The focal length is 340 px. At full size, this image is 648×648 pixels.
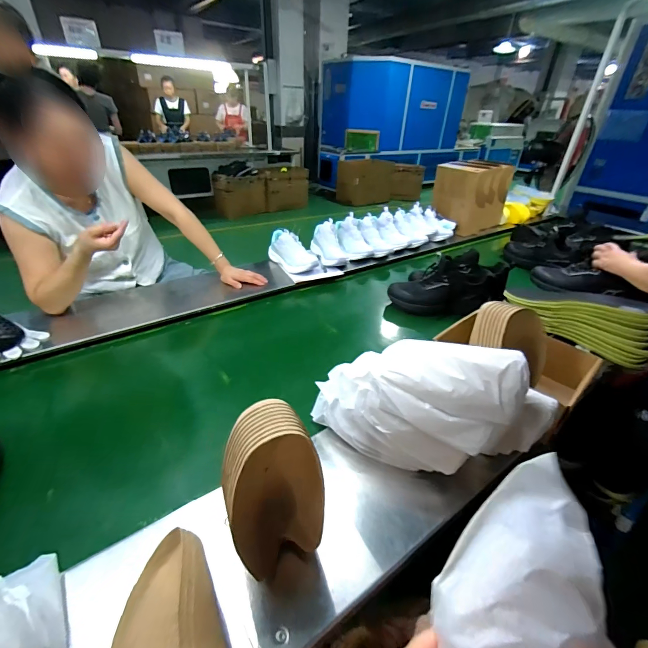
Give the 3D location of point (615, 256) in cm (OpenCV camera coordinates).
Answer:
(81.0, -18.7, 93.5)

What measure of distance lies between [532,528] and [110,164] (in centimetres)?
114.3

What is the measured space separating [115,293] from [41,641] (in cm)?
92.1

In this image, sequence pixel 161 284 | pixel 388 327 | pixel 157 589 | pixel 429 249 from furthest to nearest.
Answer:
pixel 429 249 > pixel 161 284 > pixel 388 327 > pixel 157 589

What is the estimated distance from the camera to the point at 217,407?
69.8 centimetres

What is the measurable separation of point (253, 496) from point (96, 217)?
916 millimetres

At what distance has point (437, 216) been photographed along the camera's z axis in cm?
154.9

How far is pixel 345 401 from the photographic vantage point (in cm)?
58.1

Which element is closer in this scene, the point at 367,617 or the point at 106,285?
the point at 367,617

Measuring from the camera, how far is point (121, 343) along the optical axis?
0.862m

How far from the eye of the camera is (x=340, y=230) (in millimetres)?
1305

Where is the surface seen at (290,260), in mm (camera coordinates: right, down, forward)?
(-117, -224, 1188)

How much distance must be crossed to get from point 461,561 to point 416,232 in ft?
4.288

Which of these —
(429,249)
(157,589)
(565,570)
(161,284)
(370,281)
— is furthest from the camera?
(429,249)

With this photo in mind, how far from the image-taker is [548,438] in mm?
597

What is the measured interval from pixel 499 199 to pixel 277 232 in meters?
1.136

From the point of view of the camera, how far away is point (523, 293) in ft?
3.047

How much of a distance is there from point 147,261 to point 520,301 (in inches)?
43.57

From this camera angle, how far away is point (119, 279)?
3.484 ft

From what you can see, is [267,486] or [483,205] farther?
[483,205]

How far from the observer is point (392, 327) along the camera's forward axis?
97.1 cm

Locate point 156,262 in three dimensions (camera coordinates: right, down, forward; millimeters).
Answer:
(-577, -212, 1157)

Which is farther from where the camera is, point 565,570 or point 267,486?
point 267,486
